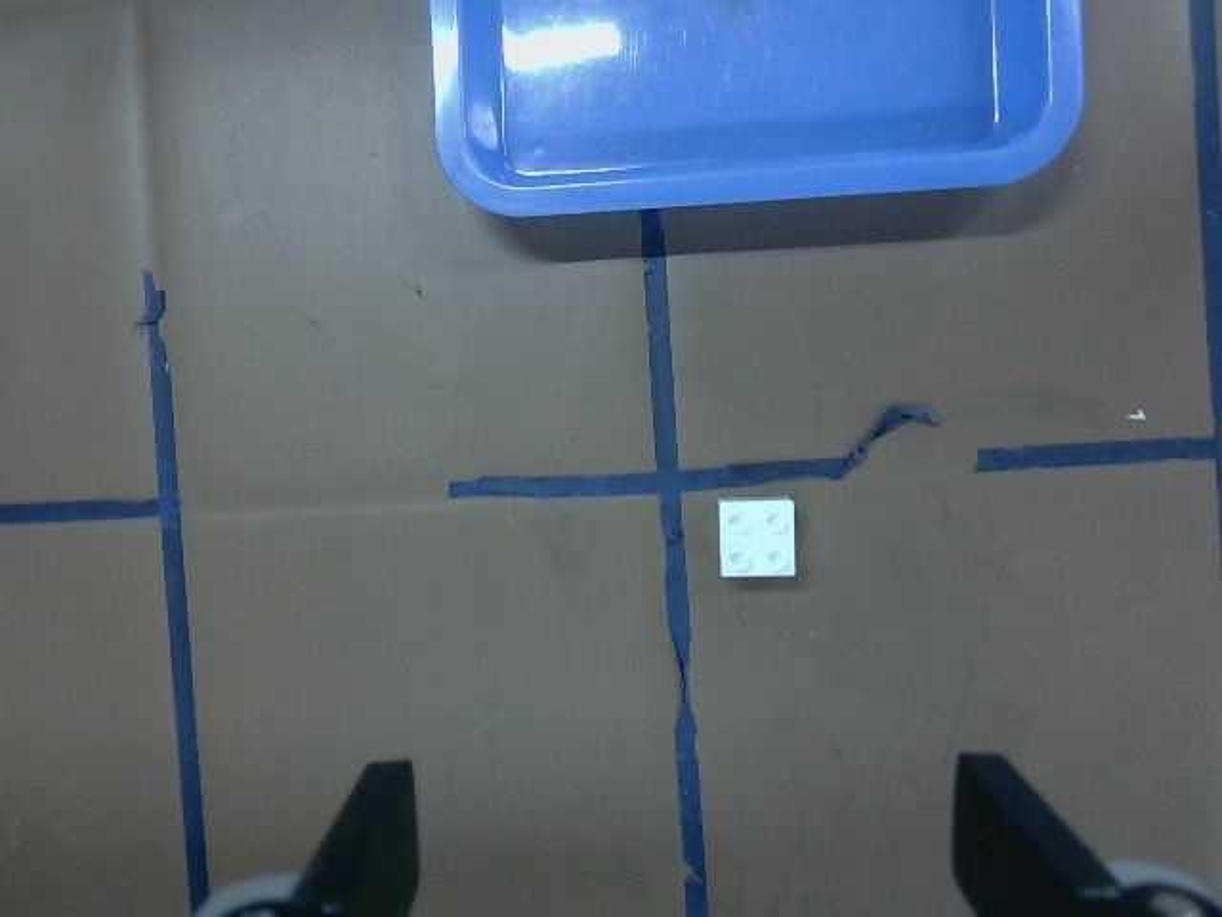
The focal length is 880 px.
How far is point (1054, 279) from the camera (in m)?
0.381
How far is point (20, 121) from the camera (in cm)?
42.8
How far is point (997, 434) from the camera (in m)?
0.386
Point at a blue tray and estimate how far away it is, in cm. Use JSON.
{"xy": [579, 106], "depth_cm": 40.0}
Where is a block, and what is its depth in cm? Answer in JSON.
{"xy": [757, 526], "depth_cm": 37.8}
